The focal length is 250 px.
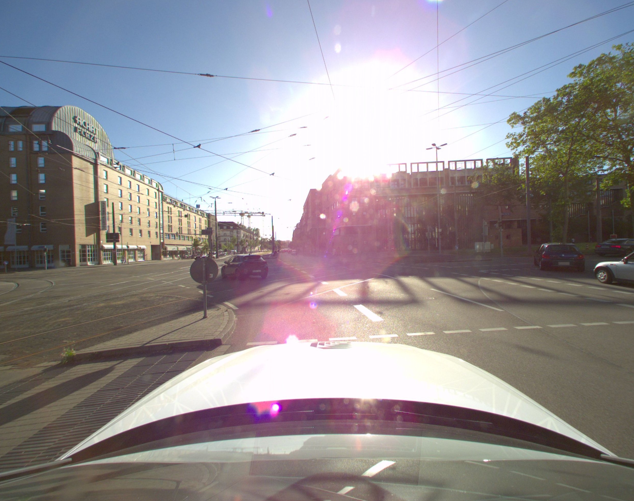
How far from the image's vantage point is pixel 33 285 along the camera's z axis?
52.5 ft

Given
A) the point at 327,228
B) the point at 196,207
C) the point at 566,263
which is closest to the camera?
the point at 566,263

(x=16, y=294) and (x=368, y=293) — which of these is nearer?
(x=368, y=293)

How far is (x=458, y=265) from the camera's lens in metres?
16.6

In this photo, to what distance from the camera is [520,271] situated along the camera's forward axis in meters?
12.9

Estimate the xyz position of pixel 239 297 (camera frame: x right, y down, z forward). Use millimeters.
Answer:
(-2667, 1623, 8843)

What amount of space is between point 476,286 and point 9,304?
1726 cm

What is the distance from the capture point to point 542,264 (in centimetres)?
1308

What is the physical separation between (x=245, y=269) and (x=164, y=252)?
77.0m

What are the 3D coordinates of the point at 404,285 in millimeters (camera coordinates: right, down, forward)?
(3378, 1333, 9381)

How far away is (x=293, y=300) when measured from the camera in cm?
755

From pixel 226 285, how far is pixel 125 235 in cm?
6043

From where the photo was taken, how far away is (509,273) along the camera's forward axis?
477 inches

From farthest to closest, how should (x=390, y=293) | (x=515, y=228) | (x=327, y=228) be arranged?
1. (x=327, y=228)
2. (x=515, y=228)
3. (x=390, y=293)

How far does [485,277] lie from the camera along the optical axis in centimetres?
1104

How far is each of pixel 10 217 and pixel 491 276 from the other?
69.0 metres

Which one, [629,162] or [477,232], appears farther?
[477,232]

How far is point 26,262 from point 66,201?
1781 cm

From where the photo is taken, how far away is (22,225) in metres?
44.5

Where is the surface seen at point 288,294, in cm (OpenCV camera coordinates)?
(-96, 151, 878)

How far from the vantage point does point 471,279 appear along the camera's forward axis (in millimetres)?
10461

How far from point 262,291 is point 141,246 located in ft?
223
